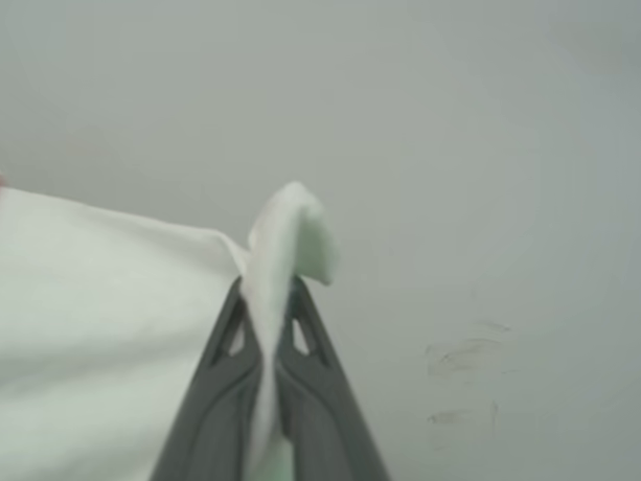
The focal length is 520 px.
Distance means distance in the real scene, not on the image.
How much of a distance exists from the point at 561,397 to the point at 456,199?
305 mm

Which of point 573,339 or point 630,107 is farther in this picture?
point 573,339

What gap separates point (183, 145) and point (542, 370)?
1.589ft

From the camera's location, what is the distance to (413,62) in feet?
1.538

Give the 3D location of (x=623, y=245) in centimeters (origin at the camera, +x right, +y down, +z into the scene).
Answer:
(31.3, 0.5, 55.9)

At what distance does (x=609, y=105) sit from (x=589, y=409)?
1.232ft

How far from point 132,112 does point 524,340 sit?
49.0cm

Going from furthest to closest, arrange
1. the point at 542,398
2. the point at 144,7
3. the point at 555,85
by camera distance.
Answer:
1. the point at 542,398
2. the point at 555,85
3. the point at 144,7

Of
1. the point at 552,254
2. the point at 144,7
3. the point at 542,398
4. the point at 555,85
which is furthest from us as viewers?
the point at 542,398

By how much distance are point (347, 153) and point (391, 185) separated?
56 millimetres

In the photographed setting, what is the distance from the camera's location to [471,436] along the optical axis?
66.3cm

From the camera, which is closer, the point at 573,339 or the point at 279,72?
the point at 279,72

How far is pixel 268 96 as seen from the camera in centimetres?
47.2

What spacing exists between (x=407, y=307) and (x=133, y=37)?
0.389m

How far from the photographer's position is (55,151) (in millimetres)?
477

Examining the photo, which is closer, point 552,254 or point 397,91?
point 397,91

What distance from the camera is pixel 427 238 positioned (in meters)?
0.542

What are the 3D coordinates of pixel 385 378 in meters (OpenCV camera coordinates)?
(0.077, 0.164, 0.614)

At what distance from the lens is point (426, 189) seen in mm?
520

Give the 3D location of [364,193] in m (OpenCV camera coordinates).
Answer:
(0.043, -0.046, 0.517)

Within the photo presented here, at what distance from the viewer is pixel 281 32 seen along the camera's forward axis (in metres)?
0.450

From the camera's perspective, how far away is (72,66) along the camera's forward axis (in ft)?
1.465

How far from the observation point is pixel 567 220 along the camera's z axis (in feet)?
1.782
